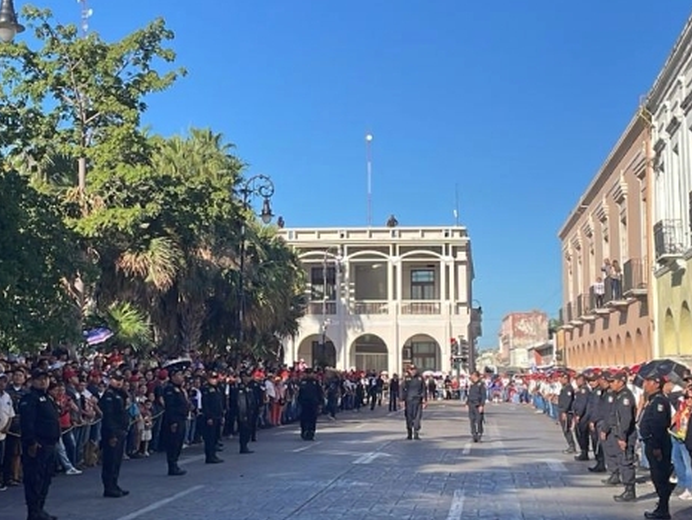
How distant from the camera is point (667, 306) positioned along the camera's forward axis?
42.7 meters

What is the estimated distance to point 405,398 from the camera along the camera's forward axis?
1298 inches

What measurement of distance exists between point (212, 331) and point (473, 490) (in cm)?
2964

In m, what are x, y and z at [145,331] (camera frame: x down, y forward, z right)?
(2.19, 39.72, -6.15)

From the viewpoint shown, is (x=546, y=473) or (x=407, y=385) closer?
(x=546, y=473)

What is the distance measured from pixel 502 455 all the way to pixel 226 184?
21848mm

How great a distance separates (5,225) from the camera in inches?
972

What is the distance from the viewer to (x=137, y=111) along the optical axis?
120ft

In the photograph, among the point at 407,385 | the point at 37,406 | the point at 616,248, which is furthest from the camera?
the point at 616,248

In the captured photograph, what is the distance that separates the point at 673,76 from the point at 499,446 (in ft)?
48.1

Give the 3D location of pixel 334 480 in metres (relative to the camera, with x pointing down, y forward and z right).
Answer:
(3.40, 20.15, -0.19)

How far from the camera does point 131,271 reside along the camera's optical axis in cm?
3766

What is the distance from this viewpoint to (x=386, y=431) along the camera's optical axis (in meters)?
38.7

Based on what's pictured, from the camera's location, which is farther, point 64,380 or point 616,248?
point 616,248

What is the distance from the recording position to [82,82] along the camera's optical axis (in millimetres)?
36036

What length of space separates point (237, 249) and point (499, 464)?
2302 cm

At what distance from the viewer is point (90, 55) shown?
1403 inches

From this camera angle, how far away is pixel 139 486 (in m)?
19.3

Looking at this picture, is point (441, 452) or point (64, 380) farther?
point (441, 452)

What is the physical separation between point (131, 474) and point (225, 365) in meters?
12.7

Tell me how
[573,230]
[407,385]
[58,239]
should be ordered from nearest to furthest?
[58,239] < [407,385] < [573,230]

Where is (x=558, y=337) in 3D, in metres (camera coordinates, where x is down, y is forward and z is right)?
(4.73, 80.56, 12.92)

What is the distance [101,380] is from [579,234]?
51.4 metres
